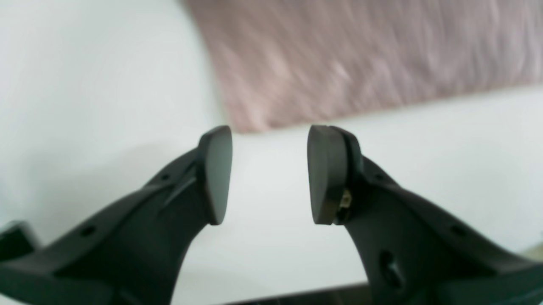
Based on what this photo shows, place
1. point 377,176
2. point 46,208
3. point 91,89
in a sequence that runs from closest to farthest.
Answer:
point 377,176 → point 91,89 → point 46,208

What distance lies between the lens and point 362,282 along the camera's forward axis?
200mm

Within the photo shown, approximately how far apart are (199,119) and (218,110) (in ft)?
0.06

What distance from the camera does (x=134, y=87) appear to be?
181mm

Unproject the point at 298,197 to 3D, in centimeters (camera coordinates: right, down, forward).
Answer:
(1.8, 3.4, 18.5)

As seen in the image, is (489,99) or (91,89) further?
(91,89)

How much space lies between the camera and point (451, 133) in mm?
151

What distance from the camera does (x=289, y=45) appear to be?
151 millimetres

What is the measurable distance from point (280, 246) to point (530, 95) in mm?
201

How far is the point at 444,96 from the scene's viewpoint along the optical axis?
145 millimetres

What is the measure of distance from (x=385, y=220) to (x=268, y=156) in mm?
115

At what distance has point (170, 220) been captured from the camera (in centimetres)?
7.5

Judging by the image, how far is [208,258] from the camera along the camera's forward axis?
0.22 metres

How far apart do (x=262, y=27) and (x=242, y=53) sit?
0.070 feet

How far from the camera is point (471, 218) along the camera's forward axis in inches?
6.51

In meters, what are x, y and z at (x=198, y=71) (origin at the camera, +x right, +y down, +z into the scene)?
(-0.057, -0.061, 0.167)

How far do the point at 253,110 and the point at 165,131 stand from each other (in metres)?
0.08

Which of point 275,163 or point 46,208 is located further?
point 46,208

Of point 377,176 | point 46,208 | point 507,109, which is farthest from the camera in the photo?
point 46,208

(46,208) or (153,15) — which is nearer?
(153,15)

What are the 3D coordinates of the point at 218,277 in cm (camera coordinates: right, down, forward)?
(-5.7, 12.2, 22.8)

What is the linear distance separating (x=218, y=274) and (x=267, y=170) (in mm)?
125

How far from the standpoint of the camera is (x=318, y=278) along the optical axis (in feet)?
0.68
